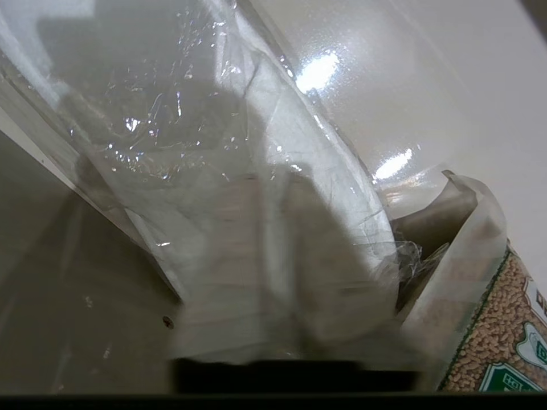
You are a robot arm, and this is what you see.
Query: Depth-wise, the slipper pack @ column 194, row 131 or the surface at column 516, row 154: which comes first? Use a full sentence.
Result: Between the slipper pack @ column 194, row 131 and the surface at column 516, row 154, the one more in the foreground is the slipper pack @ column 194, row 131.
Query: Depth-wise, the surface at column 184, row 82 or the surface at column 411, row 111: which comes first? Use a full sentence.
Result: Between the surface at column 184, row 82 and the surface at column 411, row 111, the one more in the foreground is the surface at column 184, row 82.
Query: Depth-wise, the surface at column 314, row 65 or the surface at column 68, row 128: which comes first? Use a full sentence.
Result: Between the surface at column 314, row 65 and the surface at column 68, row 128, the one more in the foreground is the surface at column 68, row 128.
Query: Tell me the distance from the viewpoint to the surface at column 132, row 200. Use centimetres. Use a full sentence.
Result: The distance between the camera and the surface at column 132, row 200 comes out to 15.4 centimetres.
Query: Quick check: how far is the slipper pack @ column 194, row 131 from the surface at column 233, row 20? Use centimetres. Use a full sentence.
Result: A straight line from the slipper pack @ column 194, row 131 to the surface at column 233, row 20 would be 4.6 centimetres long.
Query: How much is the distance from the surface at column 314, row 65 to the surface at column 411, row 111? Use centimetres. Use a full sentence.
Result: The segment joining the surface at column 314, row 65 and the surface at column 411, row 111 has a length of 5.9 centimetres.
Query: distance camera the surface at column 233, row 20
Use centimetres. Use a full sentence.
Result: The surface at column 233, row 20 appears at a camera distance of 14.3 centimetres.
